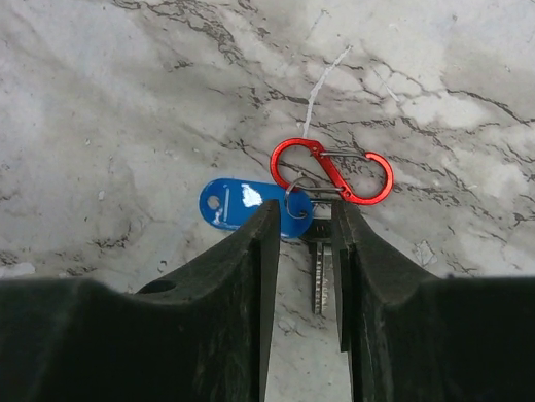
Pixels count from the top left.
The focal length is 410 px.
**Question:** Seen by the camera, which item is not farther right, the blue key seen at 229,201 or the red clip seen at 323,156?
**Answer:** the blue key

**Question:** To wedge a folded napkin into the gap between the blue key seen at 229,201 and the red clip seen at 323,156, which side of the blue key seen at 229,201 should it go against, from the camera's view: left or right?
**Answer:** right

